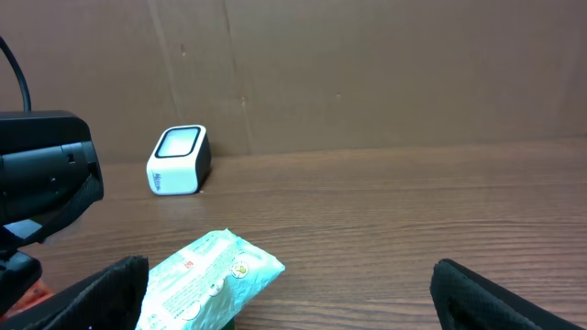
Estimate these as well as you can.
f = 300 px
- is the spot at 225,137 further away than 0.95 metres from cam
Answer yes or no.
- No
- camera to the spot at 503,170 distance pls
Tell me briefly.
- I'd say 0.491 metres.
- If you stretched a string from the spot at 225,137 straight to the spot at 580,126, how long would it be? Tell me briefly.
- About 0.699 metres apart.
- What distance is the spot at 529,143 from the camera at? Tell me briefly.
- Its depth is about 0.569 metres.
